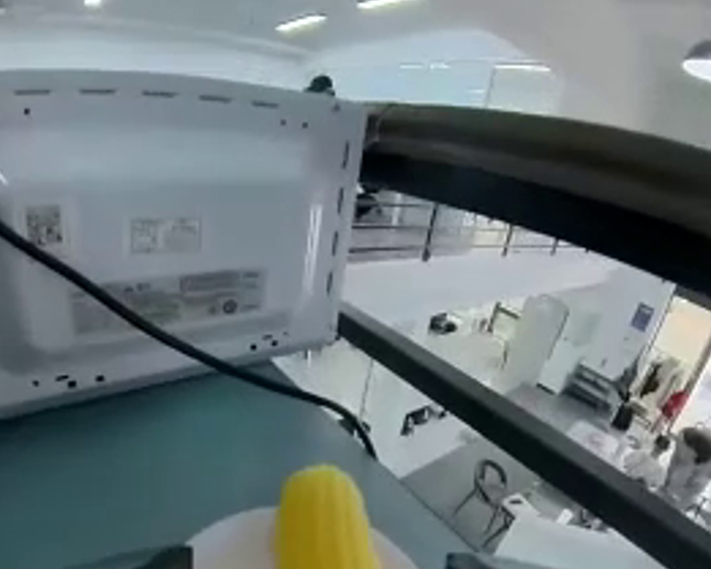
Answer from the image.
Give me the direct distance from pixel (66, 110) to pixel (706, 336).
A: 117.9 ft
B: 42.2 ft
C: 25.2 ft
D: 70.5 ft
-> C
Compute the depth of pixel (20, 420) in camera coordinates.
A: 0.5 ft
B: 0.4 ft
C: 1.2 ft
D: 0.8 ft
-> D
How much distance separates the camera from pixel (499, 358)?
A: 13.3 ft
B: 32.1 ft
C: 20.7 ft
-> C
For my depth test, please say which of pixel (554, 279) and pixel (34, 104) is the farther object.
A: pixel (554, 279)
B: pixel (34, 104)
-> A
